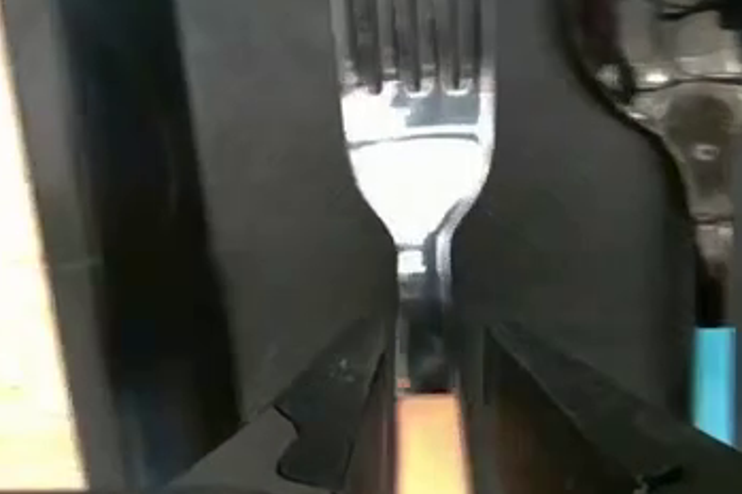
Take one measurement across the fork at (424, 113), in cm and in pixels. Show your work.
True span ≈ 2.5 cm
Opposite edges: (342, 121), (495, 107)
Span in pixels = √((495 - 342)² + (121 - 107)²) = 154 px
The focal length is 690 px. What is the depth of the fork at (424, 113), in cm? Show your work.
Distance from the camera = focal length · true span / span in pixels = 690 · 2.5 / 154 = 11.2 cm
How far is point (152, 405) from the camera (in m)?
0.128
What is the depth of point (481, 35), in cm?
11.0
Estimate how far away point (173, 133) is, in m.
0.122
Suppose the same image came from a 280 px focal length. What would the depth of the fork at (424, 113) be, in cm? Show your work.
Distance from the camera = focal length · true span / span in pixels = 280 · 2.5 / 154 = 4.5 cm
